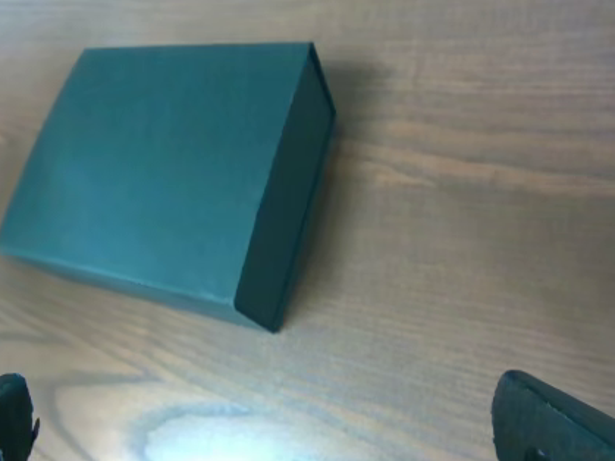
Operator: Estimate the real-world distance between pixel (298,125) and pixel (480,344).
Robot: The Euclidean distance from pixel (298,125) to pixel (480,344) measures 0.176 meters.
Operator: How far away does pixel (91,383) sit from the point where this was shot?
Robot: Looking through the camera, pixel (91,383) is about 0.355 meters away.
Operator: Depth estimate for pixel (568,129), please.
Robot: The distance between the lens and pixel (568,129) is 0.334 meters.
Operator: From this vantage point, how far off is pixel (480,344)?
Robot: The depth of pixel (480,344) is 0.298 meters.
Operator: Looking at this photo, what's the depth of pixel (284,373)?
Robot: The camera is separated from pixel (284,373) by 0.321 meters.
Operator: Estimate the distance from the camera to pixel (134,429).
Robot: Judging by eye, pixel (134,429) is 0.332 meters from the camera.
